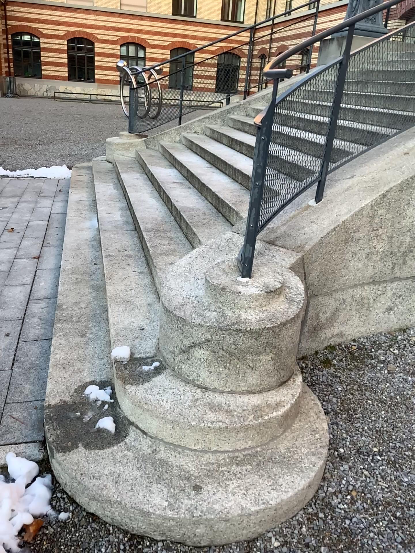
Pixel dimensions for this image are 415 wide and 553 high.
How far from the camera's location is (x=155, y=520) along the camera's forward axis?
1661 mm

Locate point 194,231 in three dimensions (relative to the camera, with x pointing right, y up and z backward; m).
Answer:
(-0.09, 0.29, -3.43)

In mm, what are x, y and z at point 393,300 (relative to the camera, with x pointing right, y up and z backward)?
(1267, -203, -3105)

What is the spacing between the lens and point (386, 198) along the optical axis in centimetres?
278

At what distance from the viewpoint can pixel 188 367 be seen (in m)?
2.07

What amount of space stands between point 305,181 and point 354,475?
1.59m

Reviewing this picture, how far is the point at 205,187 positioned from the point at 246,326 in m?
2.62

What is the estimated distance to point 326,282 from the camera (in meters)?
2.78

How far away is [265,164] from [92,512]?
1826mm

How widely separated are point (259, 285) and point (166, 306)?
447mm

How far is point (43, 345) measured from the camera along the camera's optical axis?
9.07ft

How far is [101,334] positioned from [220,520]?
1.34 meters

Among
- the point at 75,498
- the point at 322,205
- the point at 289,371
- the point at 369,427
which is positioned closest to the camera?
the point at 75,498

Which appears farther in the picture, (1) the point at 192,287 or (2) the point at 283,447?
(1) the point at 192,287

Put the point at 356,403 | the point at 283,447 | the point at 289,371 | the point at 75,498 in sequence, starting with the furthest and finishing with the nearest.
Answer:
the point at 356,403 > the point at 289,371 > the point at 283,447 > the point at 75,498

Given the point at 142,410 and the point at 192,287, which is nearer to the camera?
the point at 142,410

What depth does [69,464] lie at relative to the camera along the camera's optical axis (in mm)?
1838

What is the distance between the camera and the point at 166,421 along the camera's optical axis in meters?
1.90

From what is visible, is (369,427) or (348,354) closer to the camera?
(369,427)

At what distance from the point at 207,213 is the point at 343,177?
121 cm

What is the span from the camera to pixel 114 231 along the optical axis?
4.11 m

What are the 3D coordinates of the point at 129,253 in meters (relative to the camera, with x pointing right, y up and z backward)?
(-0.59, 0.14, -3.53)

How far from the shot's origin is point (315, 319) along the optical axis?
2.81 meters
